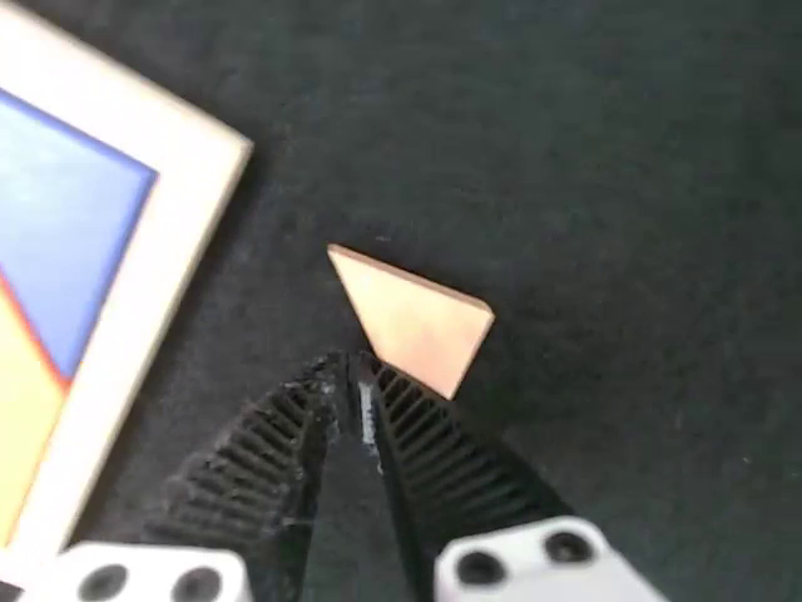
What would a ruler say the tan triangle near (420, 324) is, lengthwise? (Unit: cm) -> 3.1
